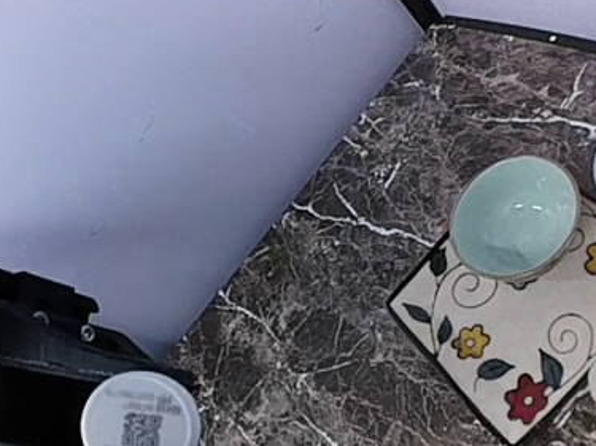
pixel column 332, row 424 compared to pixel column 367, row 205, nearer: Pixel column 332, row 424
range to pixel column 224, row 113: 73cm
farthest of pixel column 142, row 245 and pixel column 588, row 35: Pixel column 142, row 245
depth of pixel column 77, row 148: 64cm
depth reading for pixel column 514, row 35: 65cm
